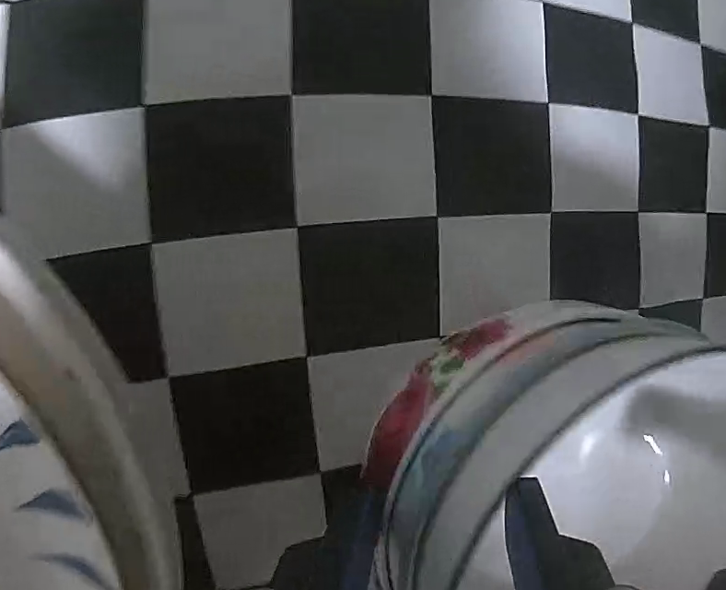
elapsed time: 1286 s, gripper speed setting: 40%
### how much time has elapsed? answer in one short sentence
1286 s have elapsed.

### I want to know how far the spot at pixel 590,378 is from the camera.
The depth is 9.9 centimetres.

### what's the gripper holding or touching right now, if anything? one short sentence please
its fingers are around the rim of the stacked bowls on the right, though it's hard to tell if they're gripped yet.

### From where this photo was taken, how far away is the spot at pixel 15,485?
Looks like 12.2 centimetres.

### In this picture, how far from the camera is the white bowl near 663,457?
Close to 15.5 centimetres.

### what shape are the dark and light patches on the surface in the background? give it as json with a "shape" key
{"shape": "square"}

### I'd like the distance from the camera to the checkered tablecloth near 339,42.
That's 15.8 centimetres.

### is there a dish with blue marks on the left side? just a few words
yes, there is.

